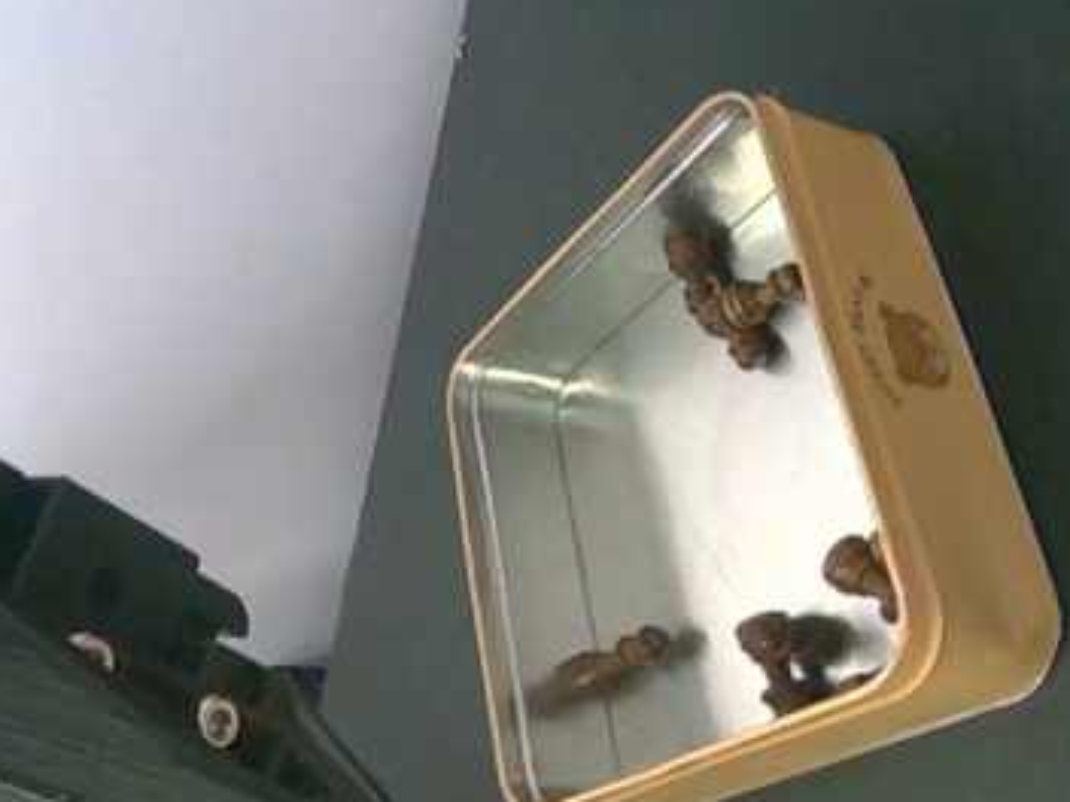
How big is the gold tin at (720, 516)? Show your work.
Physical span ~ 19.2 cm
Edges: (614, 198), (805, 769)
Apparent span = sqrt((805 - 614)**2 + (769 - 198)**2) = 602 px
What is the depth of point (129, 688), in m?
0.12
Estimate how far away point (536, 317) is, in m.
0.45
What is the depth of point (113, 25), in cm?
63.1
